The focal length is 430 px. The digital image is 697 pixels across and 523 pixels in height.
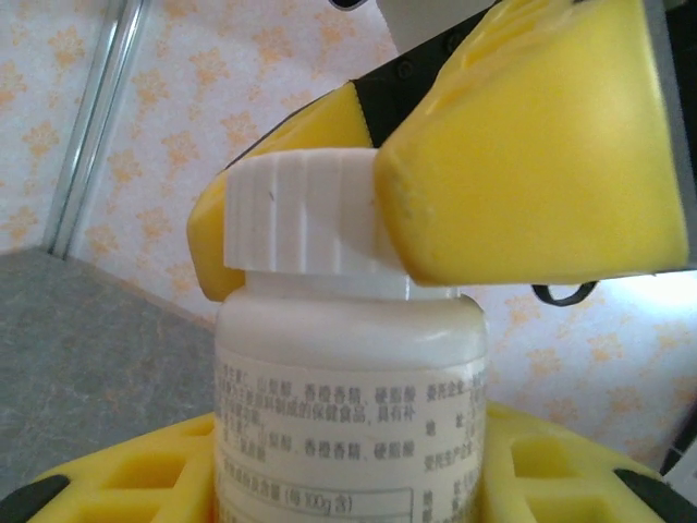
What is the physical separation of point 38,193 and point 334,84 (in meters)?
0.447

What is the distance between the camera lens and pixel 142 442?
0.231 feet

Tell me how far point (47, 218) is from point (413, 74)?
0.699 m

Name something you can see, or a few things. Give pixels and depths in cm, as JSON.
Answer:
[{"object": "white bottle", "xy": [349, 371], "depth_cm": 5.2}]

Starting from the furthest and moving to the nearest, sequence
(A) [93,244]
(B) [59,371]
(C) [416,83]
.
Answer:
(A) [93,244] > (B) [59,371] > (C) [416,83]

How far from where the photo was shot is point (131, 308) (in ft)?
1.943

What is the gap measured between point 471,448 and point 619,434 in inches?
31.15

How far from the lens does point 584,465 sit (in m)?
0.062

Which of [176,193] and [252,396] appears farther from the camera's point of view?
[176,193]

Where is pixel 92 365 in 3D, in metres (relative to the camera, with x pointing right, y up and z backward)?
(-0.272, -0.112, -0.460)

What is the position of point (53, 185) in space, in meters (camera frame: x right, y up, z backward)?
(-0.425, 0.113, -0.624)

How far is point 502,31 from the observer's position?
0.067 m

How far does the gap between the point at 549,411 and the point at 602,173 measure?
74.0cm

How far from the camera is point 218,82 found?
1.990 feet

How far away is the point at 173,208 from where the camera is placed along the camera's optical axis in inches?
25.71

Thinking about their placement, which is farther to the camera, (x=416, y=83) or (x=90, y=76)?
(x=90, y=76)

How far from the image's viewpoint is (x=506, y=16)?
0.073 meters

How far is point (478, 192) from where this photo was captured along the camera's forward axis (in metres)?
0.049
